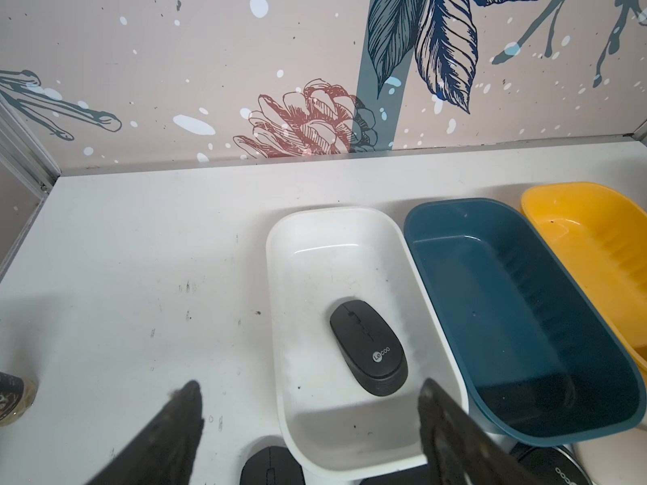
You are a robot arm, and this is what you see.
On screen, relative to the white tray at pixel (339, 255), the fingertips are lower.
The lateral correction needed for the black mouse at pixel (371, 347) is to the right.
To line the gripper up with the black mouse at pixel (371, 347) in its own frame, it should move 6.5 cm right and 13.5 cm down.
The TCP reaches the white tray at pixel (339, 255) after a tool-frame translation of 4.3 cm right, 10.4 cm down and 26.5 cm forward.
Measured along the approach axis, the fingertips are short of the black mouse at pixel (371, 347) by 14.1 cm.
